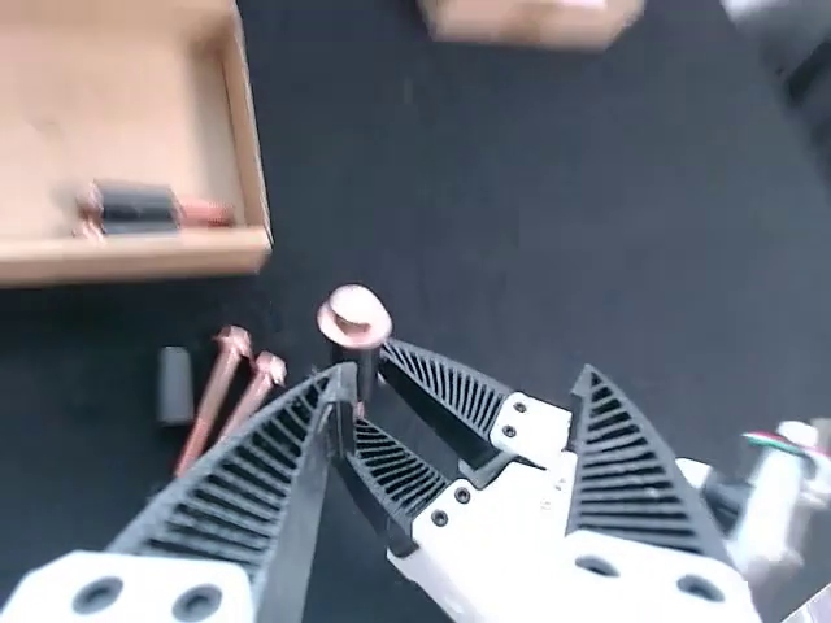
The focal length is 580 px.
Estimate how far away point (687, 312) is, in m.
0.438
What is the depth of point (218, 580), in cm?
7.2
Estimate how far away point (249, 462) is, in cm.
10.0
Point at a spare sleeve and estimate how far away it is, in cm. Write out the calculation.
Pixel: (174, 387)
Endpoints: (175, 347), (175, 425)
Apparent size = 425 - 347 = 78 px
Actual size ≈ 4.0 cm
Distance from the camera = focal length × actual size / apparent size = 580 × 4.0 / 78 = 29.7 cm
